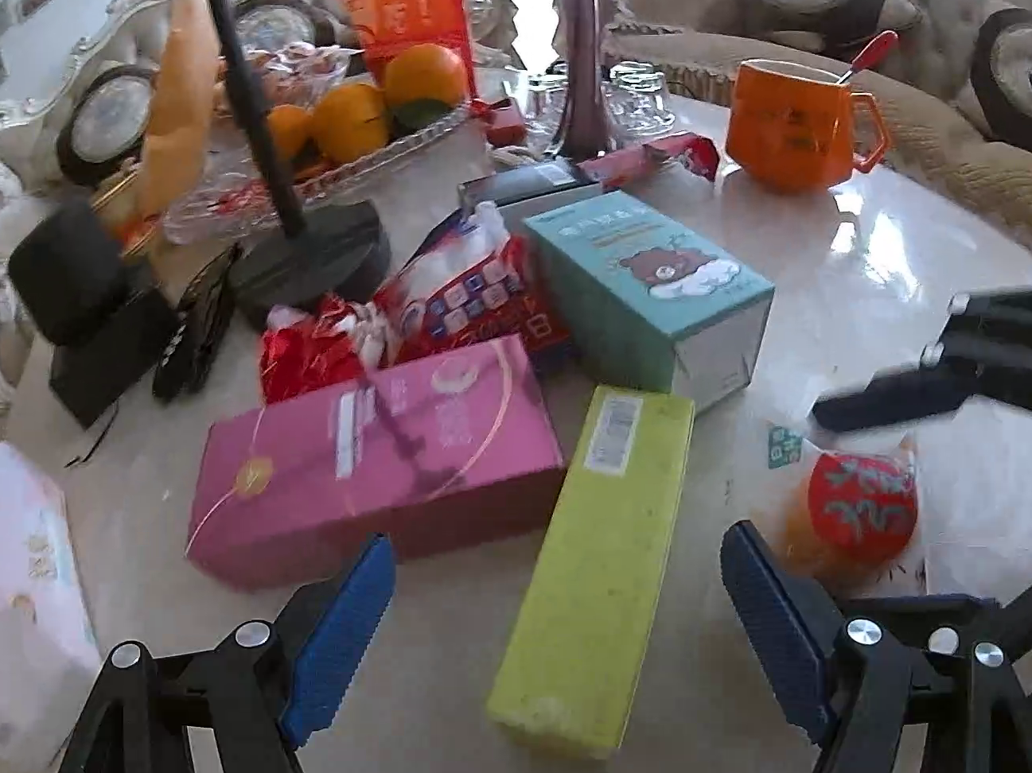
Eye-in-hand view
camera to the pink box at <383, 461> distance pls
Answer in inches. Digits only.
5.3

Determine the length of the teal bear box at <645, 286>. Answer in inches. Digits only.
3.6

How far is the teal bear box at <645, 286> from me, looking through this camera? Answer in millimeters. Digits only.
141

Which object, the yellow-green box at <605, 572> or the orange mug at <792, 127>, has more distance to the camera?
orange mug

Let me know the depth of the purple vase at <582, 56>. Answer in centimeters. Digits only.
26.5

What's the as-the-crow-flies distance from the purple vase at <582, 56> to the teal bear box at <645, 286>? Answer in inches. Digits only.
9.3

